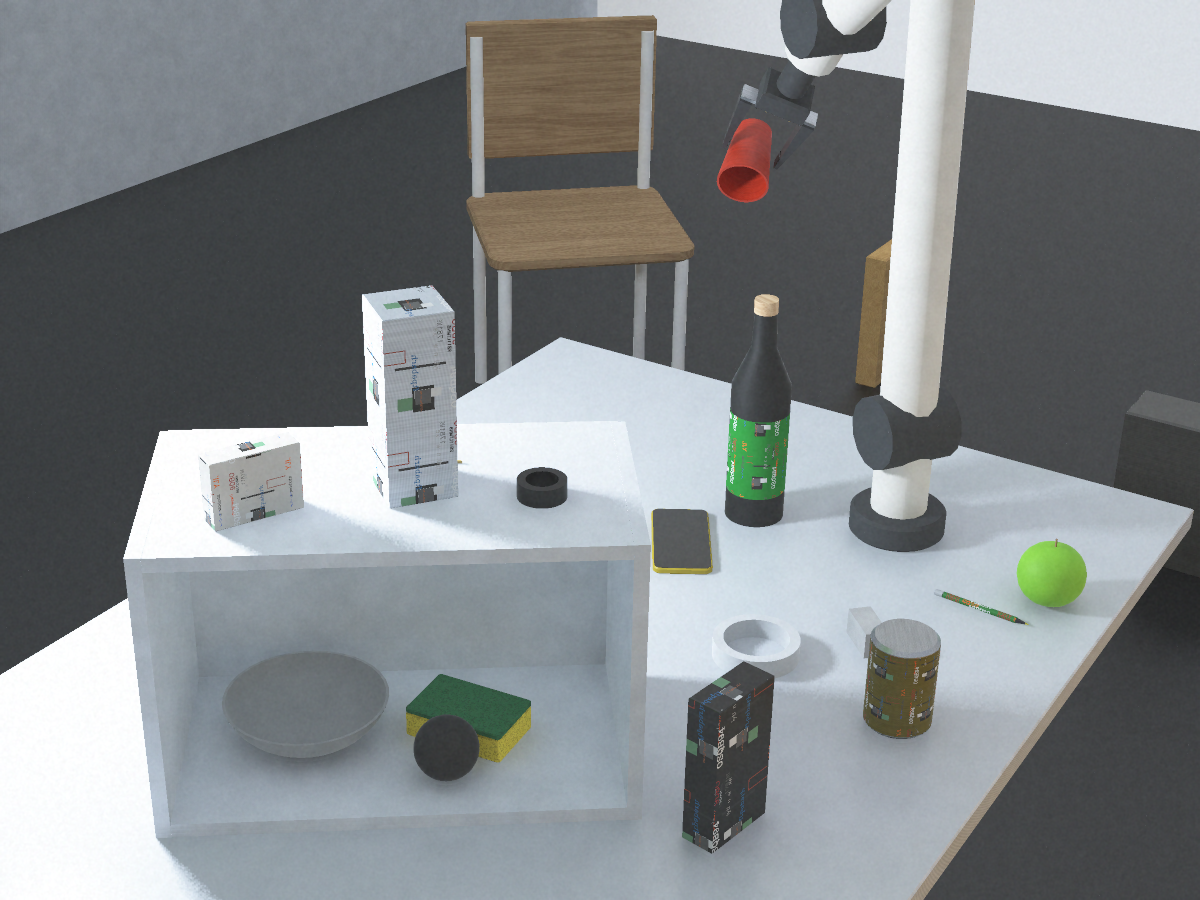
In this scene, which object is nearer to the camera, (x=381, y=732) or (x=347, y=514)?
(x=347, y=514)

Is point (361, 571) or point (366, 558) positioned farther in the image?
point (361, 571)

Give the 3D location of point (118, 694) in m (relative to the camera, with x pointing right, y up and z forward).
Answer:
(-0.527, -0.268, 2.036)

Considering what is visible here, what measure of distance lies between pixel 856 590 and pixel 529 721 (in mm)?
501

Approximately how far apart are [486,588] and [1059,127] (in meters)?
4.72

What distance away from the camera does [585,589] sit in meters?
2.03

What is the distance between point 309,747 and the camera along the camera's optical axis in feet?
6.11

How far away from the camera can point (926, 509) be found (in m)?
2.37

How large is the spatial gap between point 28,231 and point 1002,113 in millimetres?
3255

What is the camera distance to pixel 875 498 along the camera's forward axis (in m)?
2.35

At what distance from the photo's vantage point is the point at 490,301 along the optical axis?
4.83 meters

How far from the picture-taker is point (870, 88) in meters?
6.64

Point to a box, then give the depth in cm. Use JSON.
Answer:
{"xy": [411, 395], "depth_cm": 172.3}

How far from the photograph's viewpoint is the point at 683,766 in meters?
1.94

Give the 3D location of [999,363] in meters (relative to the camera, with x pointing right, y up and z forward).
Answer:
(0.973, 0.211, 4.529)

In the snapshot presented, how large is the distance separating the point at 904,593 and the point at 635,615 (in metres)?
0.61

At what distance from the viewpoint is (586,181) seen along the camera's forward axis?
18.650 ft

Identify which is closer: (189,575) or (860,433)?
(189,575)
